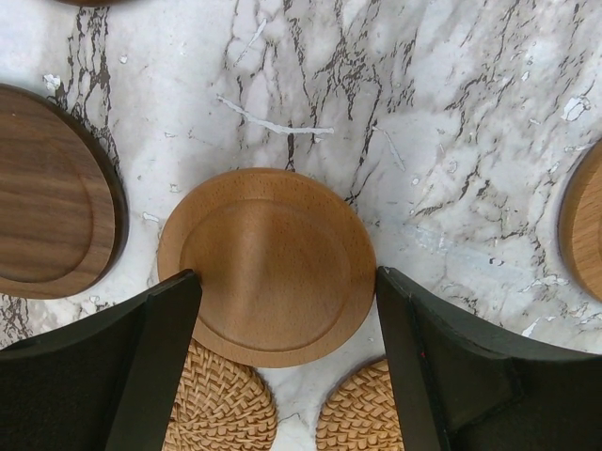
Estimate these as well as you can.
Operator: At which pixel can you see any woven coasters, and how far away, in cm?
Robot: (221, 409), 18.0 centimeters
